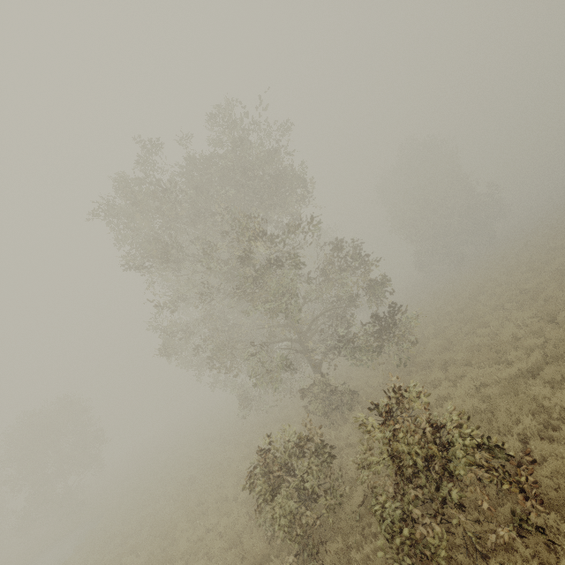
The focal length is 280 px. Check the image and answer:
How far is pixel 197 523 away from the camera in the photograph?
12125 mm

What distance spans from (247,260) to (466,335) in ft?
41.0

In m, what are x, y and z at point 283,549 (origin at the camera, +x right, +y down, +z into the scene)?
(0.04, 7.63, 8.07)

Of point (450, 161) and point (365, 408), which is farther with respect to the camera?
point (450, 161)

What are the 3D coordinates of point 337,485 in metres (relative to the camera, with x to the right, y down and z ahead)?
(1.64, 6.03, 8.41)

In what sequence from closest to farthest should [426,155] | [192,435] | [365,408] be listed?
[365,408] → [192,435] → [426,155]

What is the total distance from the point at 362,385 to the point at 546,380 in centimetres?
915

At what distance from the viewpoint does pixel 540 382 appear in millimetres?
8320

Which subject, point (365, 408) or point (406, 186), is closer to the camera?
point (365, 408)

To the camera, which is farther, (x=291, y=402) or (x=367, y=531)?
(x=291, y=402)

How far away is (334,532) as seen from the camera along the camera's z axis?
7648 mm

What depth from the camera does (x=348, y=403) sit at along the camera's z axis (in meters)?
13.4

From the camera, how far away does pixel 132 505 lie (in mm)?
20016

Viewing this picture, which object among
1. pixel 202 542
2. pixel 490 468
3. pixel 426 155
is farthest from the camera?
pixel 426 155

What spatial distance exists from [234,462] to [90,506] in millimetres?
22964

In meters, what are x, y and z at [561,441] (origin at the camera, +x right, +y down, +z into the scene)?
(6.42, 3.66, 6.49)

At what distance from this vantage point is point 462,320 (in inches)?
648

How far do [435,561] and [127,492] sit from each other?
2663 cm

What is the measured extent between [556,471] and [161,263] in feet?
45.4

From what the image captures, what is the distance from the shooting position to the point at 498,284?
18.7 m

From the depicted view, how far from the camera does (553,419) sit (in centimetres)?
691

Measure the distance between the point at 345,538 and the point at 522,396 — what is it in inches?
234
